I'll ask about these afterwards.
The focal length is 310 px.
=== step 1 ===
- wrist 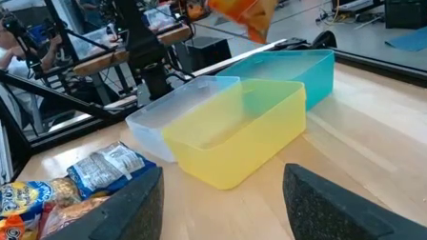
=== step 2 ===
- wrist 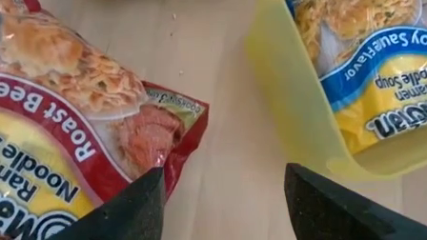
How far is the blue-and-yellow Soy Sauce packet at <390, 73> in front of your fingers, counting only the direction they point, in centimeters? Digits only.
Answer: 9.2
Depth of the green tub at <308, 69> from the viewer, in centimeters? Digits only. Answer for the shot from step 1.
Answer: 47.6
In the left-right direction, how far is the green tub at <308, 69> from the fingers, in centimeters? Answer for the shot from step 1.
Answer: 16.7 to the right
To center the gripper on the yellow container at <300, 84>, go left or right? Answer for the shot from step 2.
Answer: right
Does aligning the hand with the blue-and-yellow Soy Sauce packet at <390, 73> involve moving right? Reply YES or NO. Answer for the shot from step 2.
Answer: YES
